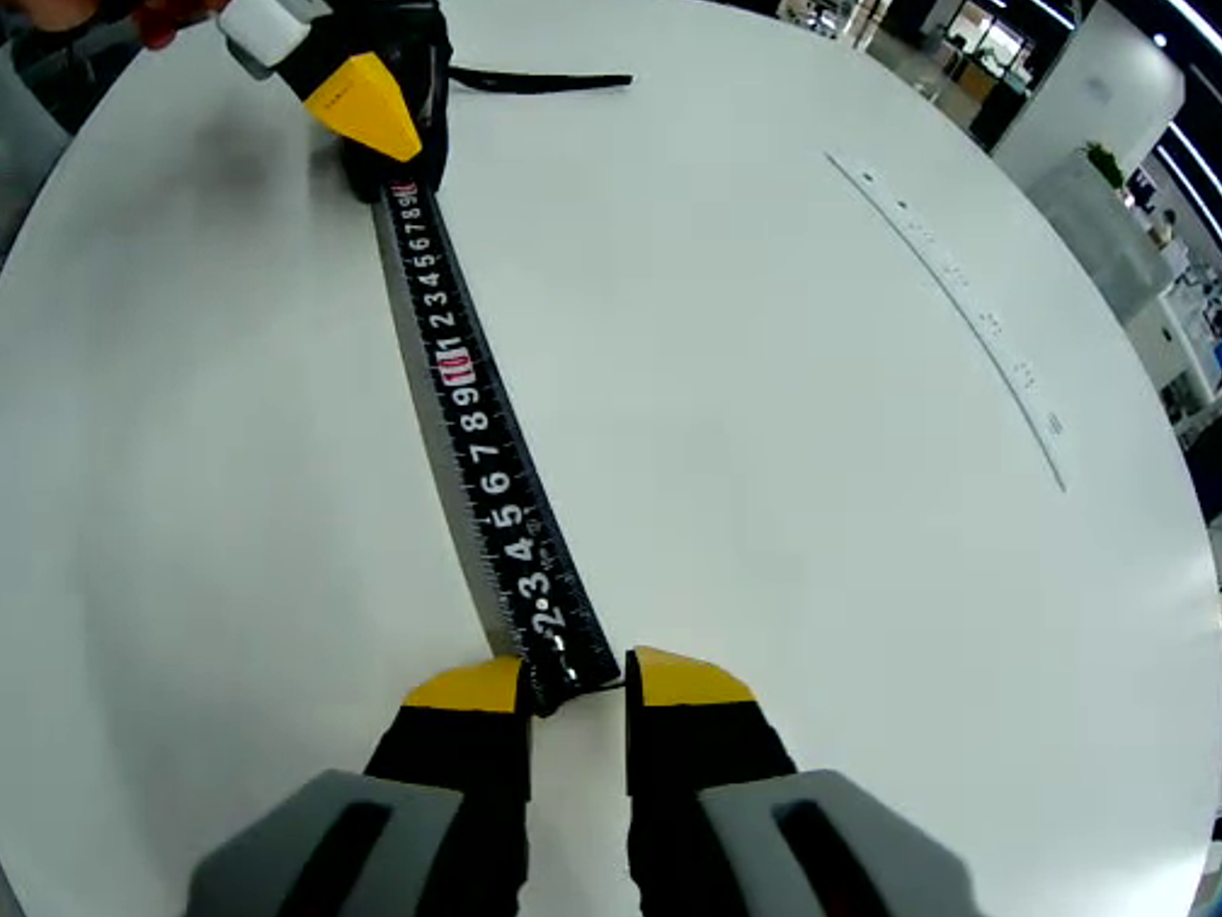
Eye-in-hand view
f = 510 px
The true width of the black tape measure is 2.8 centimeters.
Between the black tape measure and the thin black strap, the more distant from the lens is the thin black strap.
